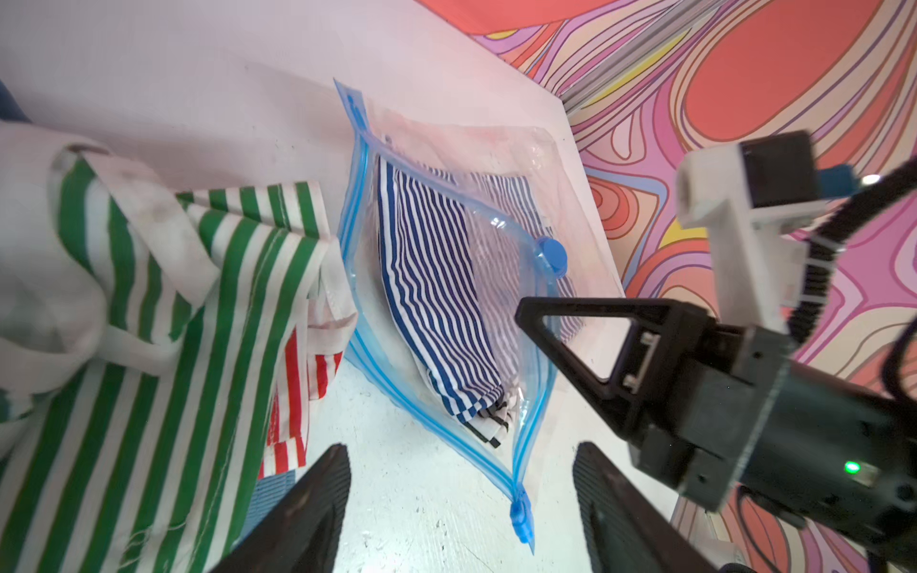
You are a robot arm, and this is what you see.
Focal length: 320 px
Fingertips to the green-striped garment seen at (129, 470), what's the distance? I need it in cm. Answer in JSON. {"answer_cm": 10.9}
